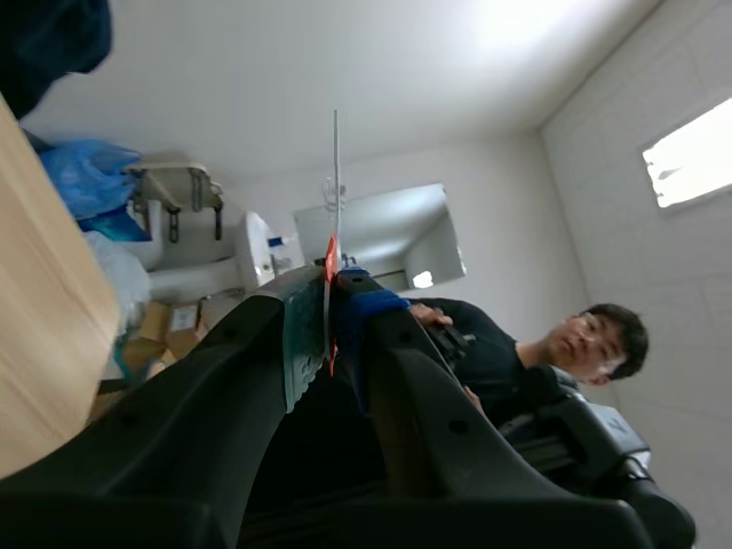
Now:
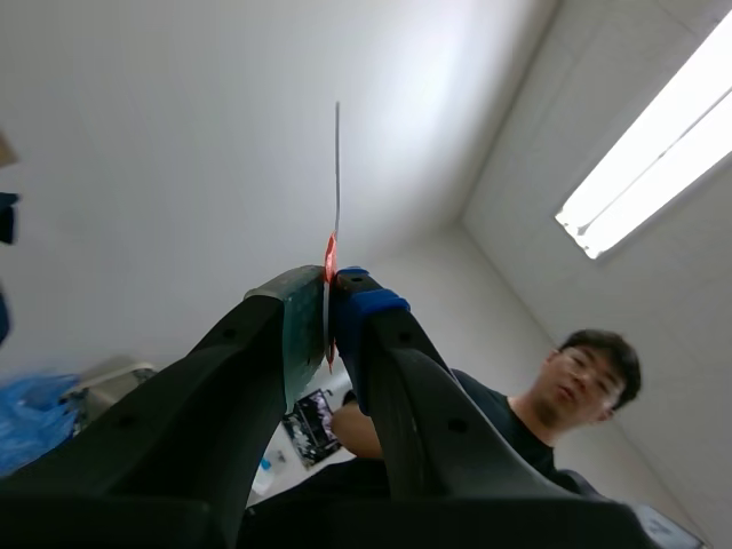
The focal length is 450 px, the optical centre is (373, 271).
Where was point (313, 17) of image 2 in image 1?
out of view
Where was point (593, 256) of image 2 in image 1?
[663, 206]
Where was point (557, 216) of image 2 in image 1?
[645, 152]
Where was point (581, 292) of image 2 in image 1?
[633, 239]
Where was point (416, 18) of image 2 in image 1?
out of view
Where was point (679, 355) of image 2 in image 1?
[701, 327]
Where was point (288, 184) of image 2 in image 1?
[387, 23]
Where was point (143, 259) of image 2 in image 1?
[225, 56]
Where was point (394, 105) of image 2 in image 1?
out of view
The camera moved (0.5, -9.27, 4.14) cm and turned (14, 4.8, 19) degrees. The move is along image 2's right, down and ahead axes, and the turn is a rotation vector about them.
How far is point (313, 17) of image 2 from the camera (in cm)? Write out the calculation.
Same point in image 1: out of view, so can't triangulate
Estimated depth ≈ 104.5 cm
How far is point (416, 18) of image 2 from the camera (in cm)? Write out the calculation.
Same point in image 1: out of view, so can't triangulate
Estimated depth ≈ 119.7 cm
